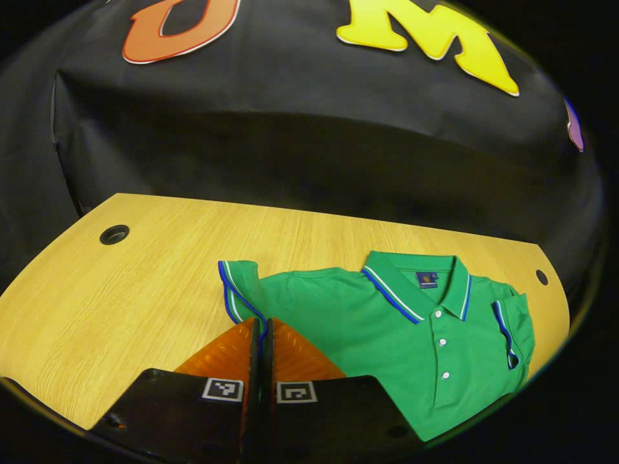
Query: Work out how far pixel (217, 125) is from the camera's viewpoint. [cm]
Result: Its depth is about 30 centimetres.
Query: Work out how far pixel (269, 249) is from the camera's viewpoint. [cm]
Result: Its depth is about 27 centimetres.
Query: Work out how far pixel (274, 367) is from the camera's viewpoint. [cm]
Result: Its depth is about 7 centimetres.
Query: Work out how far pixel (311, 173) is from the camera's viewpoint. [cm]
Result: Its depth is about 36 centimetres.
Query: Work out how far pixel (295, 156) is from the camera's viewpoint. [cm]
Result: Its depth is about 34 centimetres.
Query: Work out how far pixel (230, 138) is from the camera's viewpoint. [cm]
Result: Its depth is about 32 centimetres.
